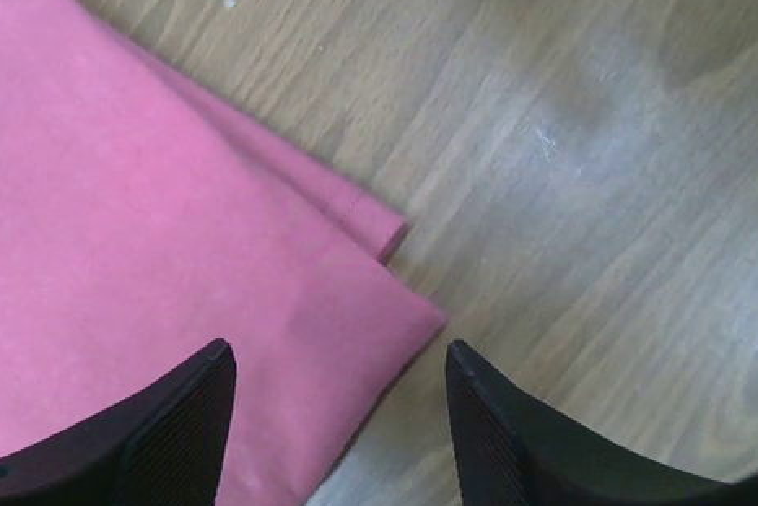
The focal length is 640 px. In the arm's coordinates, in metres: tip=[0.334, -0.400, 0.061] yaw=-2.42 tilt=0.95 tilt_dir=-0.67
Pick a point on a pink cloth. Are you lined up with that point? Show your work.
Pink cloth: at (60, 217)
Spot straight below the gripper: (362, 348)
Offset right in the picture ~ -0.092 m
Offset up in the picture ~ 0.038 m
Picture right, in the arm's axes = (cos(yaw), sin(yaw)) = (cos(-2.42), sin(-2.42)) = (-0.751, -0.661)
Picture up, in the arm's axes = (-sin(yaw), cos(yaw)) = (0.661, -0.751)
Move = offset right * picture right + offset up * picture up = -0.092 * (-0.751, -0.661) + 0.038 * (0.661, -0.751) = (0.094, 0.032) m
New position = tip + move = (0.334, -0.400) + (0.094, 0.032) = (0.428, -0.368) m
Length of the move = sqrt(0.094**2 + 0.032**2) = 0.099 m
Lined up (within 0.02 m)? 0.099 >= 0.02, so no
